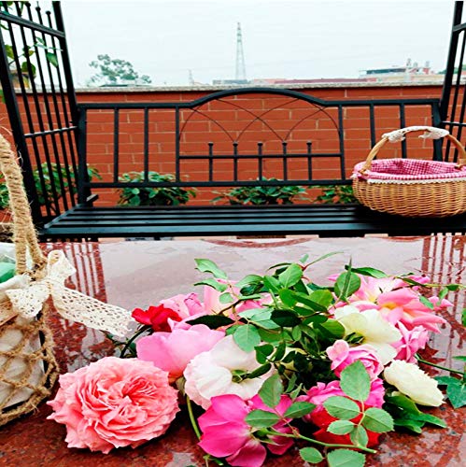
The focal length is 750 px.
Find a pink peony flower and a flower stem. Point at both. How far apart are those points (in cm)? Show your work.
Pink peony flower: at (114, 403), depth ≈ 60.6 cm
Flower stem: at (321, 443), depth ≈ 58.6 cm
Difference across the image ≈ 16.8 cm
Depth difference = 60.6 − 58.6 = 2.0 cm
Straight-line distance = √(difference across the image² + depth difference²) = √(16.8² + 2.0²) = 16.9 cm
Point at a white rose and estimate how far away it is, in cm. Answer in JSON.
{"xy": [220, 373], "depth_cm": 60.5}
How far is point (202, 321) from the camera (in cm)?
64.2
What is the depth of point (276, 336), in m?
0.610
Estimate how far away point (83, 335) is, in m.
0.723
